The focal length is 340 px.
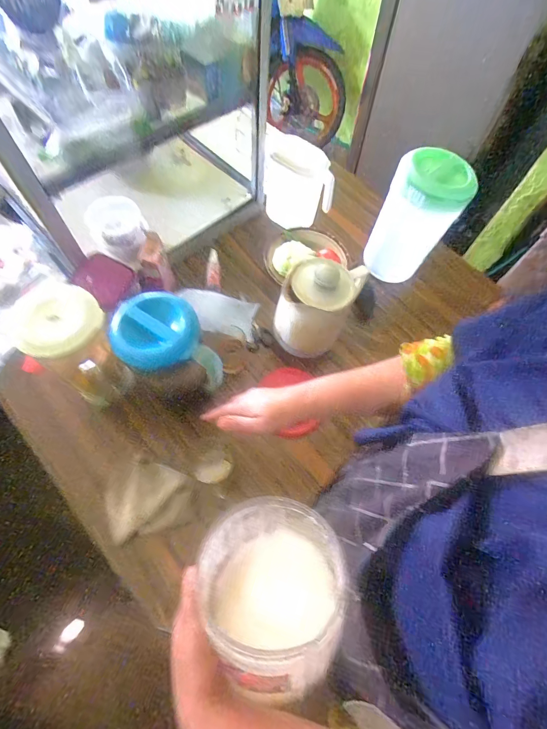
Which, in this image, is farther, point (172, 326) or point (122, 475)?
point (122, 475)

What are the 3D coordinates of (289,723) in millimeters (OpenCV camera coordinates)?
(13, 296, 280)

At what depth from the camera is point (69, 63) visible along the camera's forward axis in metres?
0.574

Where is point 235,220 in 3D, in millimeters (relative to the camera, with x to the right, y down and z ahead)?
(-94, -361, 851)

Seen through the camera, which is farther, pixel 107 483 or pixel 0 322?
pixel 0 322

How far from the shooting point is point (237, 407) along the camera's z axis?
1.443 feet

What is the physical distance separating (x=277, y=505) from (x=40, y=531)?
17.01 inches

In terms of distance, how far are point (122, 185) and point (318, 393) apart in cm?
73.8

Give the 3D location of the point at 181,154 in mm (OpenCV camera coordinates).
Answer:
(-250, -569, 920)

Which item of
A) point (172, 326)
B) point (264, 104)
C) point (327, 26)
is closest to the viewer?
point (172, 326)

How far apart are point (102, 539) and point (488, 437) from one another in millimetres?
594

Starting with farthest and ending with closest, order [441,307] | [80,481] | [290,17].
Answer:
[290,17] > [441,307] > [80,481]

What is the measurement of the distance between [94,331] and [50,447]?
287mm

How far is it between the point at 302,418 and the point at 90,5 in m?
0.734

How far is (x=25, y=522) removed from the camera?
0.552 m

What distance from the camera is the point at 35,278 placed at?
0.759 meters

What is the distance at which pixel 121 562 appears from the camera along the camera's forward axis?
21.51 inches

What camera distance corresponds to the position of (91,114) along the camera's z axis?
585 millimetres

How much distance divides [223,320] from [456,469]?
1.894 feet

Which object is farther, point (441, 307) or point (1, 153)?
point (441, 307)

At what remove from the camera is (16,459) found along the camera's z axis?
609mm

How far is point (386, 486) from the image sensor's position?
11.30 inches

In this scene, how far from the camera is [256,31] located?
1.923 ft
